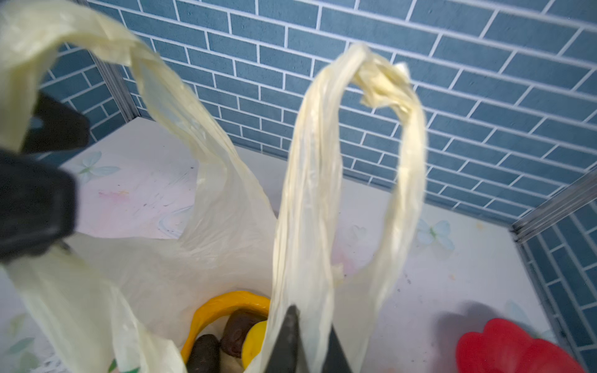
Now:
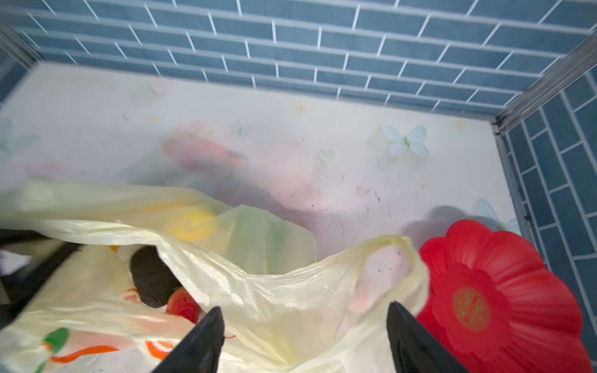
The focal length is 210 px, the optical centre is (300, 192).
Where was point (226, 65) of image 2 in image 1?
[282, 143]
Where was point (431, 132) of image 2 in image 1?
[455, 228]
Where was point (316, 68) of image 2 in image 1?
[355, 158]
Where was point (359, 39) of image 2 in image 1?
[394, 144]
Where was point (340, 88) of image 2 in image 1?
[372, 176]
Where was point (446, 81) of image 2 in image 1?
[466, 188]
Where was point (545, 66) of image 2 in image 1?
[552, 190]
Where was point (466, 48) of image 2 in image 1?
[483, 165]
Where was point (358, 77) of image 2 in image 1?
[388, 171]
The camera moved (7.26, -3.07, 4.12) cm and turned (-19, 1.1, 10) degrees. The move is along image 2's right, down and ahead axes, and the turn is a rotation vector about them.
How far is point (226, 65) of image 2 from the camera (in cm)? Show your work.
Same point in image 1: (282, 143)
Lens distortion: small, but non-square pixels can throw off triangulation
Estimated depth: about 49.8 cm
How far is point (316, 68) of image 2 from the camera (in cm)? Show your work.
Same point in image 1: (355, 158)
Lens distortion: small, but non-square pixels can throw off triangulation
Estimated depth: about 48.1 cm
